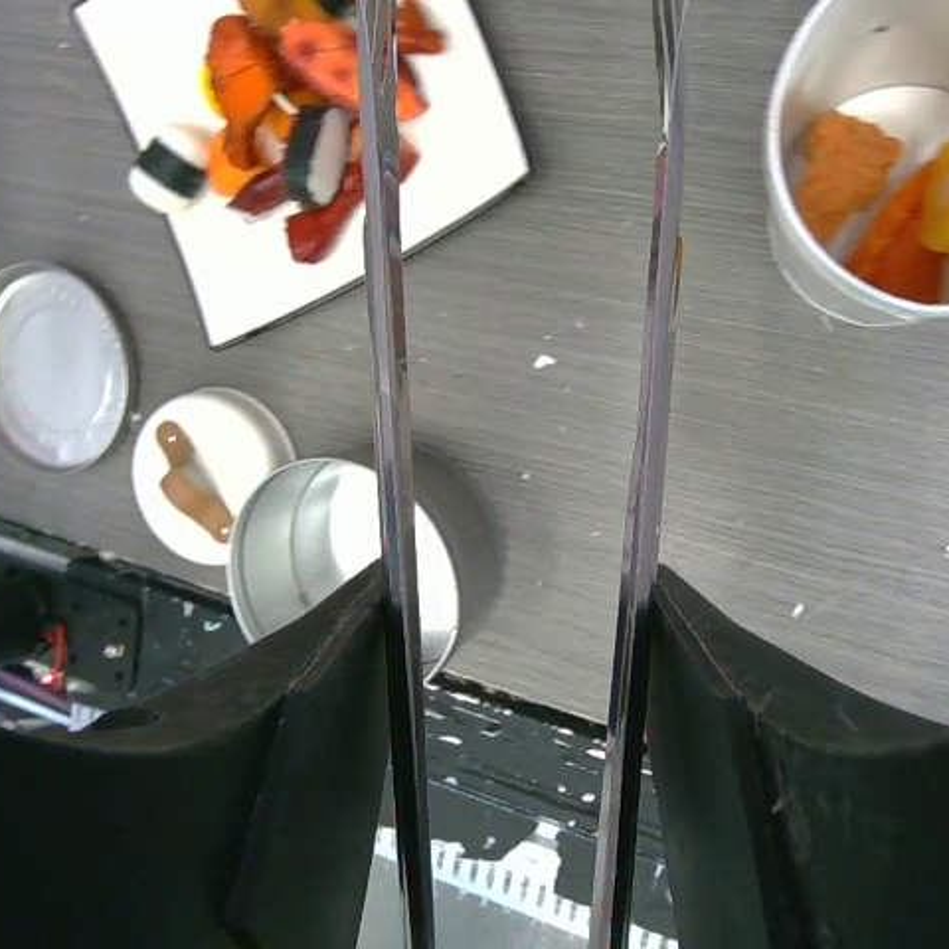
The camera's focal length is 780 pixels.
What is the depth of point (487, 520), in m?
0.436
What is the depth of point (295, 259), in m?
0.414
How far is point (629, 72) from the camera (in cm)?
38.0
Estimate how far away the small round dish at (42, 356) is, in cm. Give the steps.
Physical size ≈ 13.7 cm
Edges: (45, 263), (45, 469)
Size in pixels = 469 - 263 = 206 px
Depth = focal length · physical size / size in pixels = 780 · 13.7 / 206 = 51.9 cm
